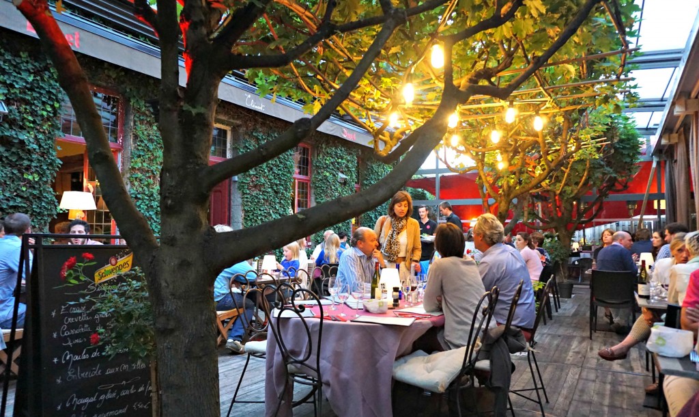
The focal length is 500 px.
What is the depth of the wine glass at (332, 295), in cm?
424.8
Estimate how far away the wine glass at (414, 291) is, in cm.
443.4
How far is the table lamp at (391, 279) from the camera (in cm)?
402.3
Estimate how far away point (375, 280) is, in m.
4.504
